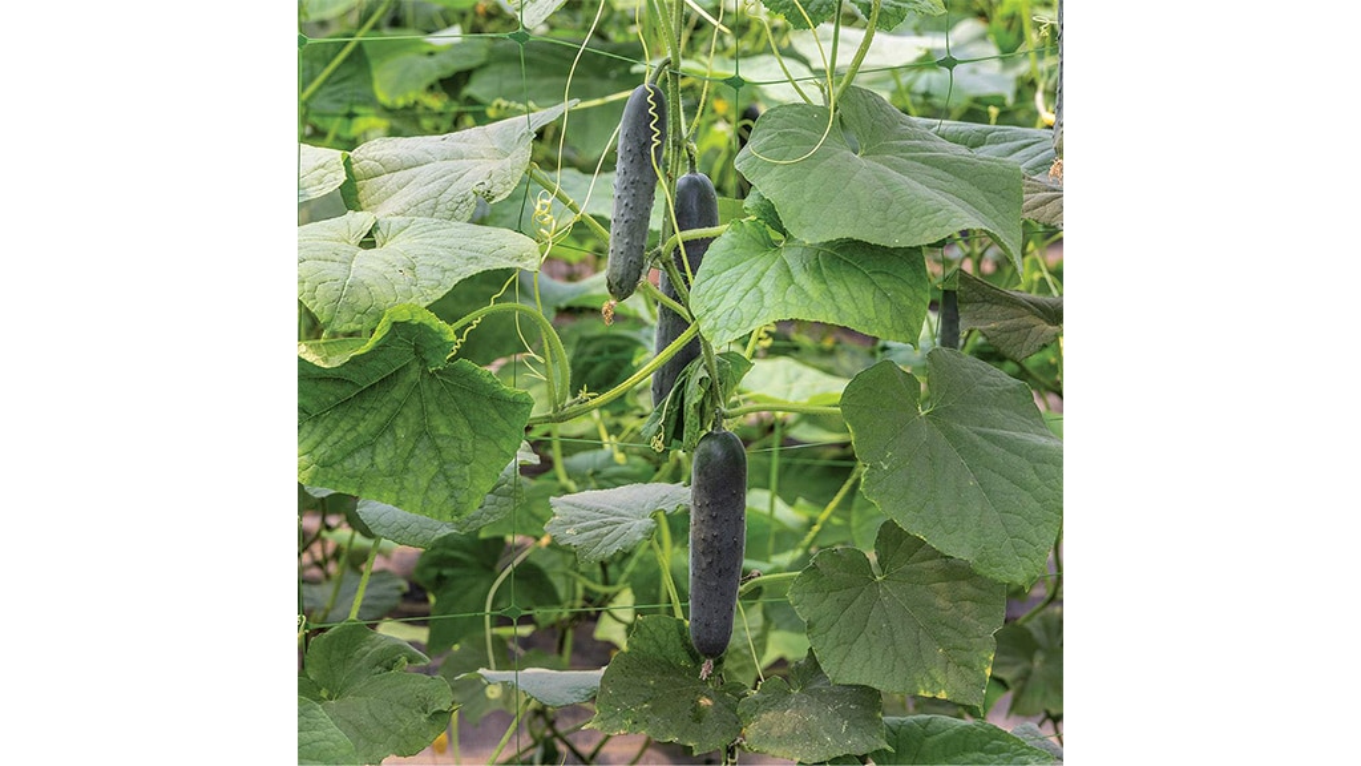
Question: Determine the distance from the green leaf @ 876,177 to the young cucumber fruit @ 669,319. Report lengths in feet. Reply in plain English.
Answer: Around 0.7 feet.

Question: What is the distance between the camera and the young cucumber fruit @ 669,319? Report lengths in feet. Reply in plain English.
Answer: About 4.6 feet.

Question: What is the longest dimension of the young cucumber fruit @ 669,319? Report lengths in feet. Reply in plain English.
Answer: It comes to about 0.5 feet.

